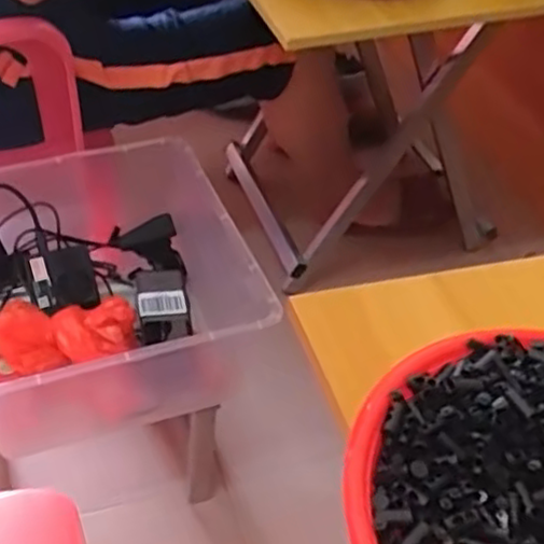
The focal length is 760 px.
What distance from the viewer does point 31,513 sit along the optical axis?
396 mm

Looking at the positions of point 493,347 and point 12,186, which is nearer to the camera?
point 493,347

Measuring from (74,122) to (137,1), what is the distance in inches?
7.93

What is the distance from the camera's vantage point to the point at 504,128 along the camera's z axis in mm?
1312

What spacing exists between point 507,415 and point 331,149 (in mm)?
1013

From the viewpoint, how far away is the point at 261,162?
4.714 feet

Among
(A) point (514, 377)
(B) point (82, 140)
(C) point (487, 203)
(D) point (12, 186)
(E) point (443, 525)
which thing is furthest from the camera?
(C) point (487, 203)

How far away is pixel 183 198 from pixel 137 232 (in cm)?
7.1

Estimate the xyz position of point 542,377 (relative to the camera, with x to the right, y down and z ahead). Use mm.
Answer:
(147, 57, 445)

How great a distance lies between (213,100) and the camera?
0.995 metres

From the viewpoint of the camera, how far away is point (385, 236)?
139.6 centimetres

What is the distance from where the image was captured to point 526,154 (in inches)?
52.54

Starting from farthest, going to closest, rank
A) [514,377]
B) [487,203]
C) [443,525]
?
[487,203] > [514,377] > [443,525]

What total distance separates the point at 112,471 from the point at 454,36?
72.1 centimetres

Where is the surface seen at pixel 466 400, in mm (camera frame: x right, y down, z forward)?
(103, 68, 430)

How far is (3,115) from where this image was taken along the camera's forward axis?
84.5 cm

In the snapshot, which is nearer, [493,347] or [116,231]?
[493,347]

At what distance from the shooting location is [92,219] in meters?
0.914

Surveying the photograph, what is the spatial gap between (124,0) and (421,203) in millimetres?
671

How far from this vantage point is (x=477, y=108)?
1.291m

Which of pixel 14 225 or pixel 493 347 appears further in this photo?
pixel 14 225

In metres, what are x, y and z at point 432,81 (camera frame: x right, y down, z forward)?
(0.214, -0.259, 1.049)

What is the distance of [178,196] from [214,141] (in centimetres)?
57.6
